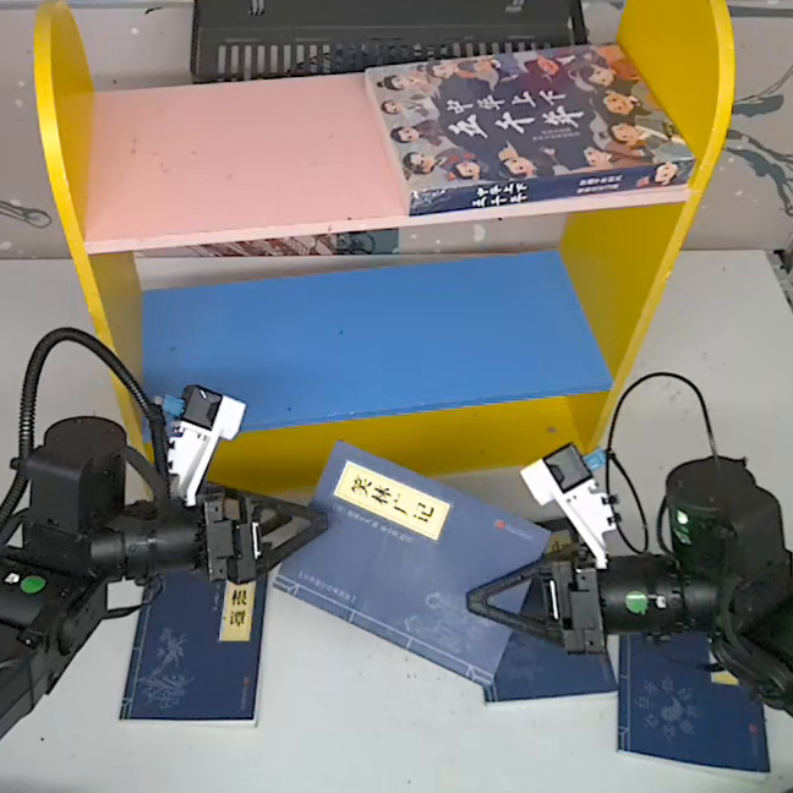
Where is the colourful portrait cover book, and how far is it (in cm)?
(546, 125), 73.4 cm
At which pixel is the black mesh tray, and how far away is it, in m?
(295, 33), 0.962 m
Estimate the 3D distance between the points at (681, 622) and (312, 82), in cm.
54.7
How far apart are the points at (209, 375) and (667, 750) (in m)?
0.56
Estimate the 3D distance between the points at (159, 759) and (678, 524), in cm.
53.5
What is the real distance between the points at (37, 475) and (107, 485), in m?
0.05
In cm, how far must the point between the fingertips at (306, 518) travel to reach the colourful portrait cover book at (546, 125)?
38.0
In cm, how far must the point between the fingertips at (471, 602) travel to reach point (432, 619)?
3.4
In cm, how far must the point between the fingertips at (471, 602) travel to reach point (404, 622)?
5.5
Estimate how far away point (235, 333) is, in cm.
96.6
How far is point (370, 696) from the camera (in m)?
0.86
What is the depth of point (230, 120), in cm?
78.0
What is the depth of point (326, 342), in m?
0.96
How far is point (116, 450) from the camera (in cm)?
61.8
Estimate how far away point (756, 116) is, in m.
1.10
